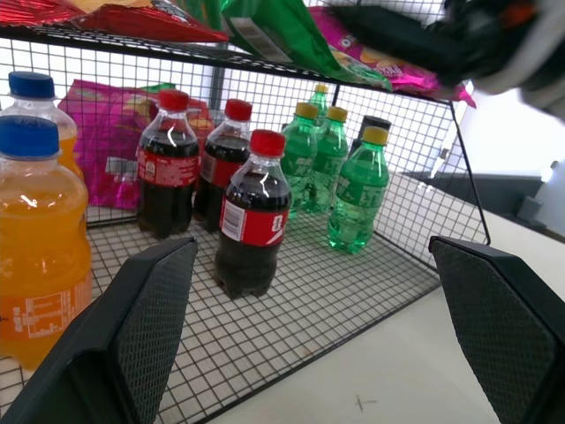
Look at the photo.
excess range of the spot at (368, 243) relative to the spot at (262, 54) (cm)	28.9
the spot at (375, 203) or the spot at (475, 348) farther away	spot at (375, 203)
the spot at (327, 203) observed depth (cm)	53.4
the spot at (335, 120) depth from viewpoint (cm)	49.3
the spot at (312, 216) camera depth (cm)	52.2
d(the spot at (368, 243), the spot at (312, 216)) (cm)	9.1
